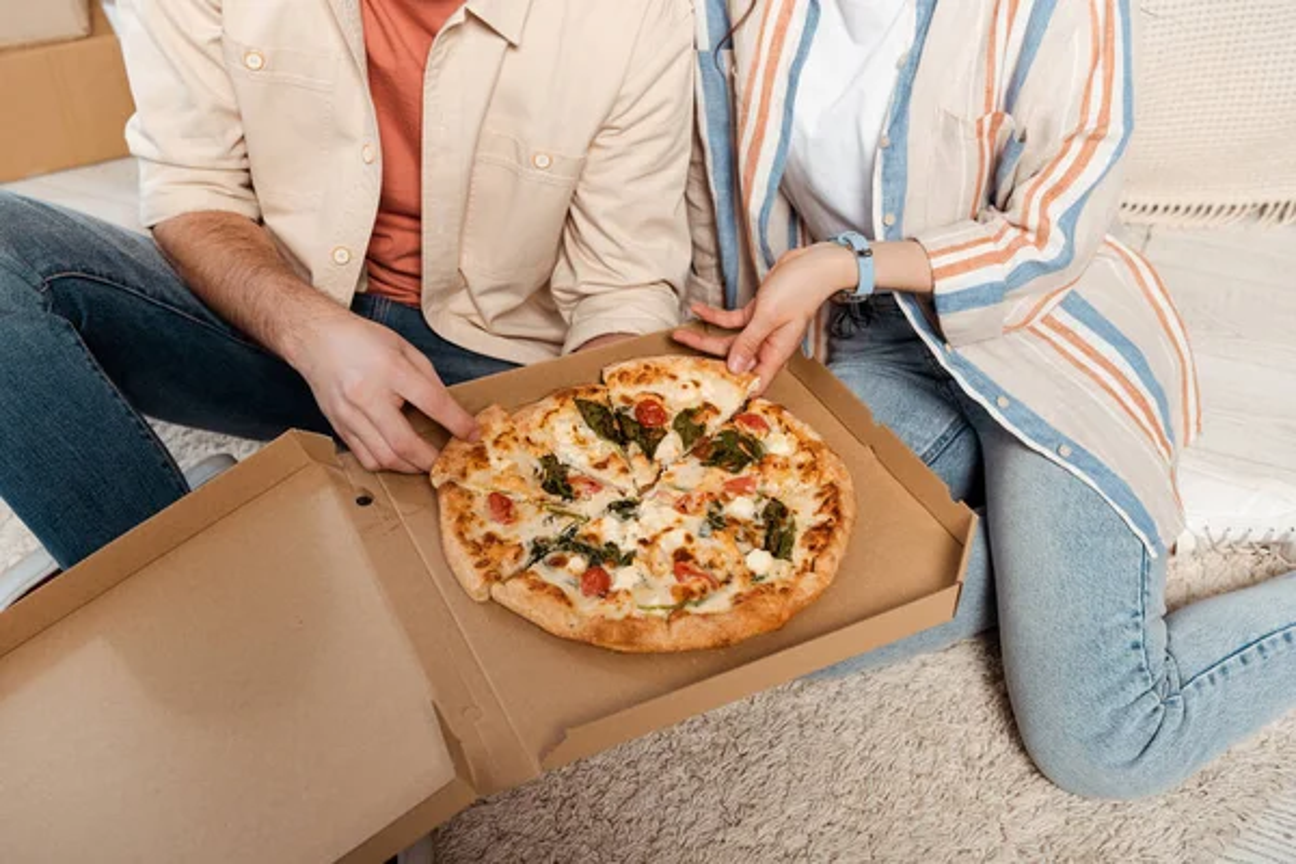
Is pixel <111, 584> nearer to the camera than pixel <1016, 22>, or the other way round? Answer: pixel <111, 584>
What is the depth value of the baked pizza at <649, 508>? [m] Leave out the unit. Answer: 1.25
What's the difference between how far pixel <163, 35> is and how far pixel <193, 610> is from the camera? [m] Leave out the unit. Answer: 0.25
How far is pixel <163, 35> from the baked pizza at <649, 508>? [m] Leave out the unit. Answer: 0.54
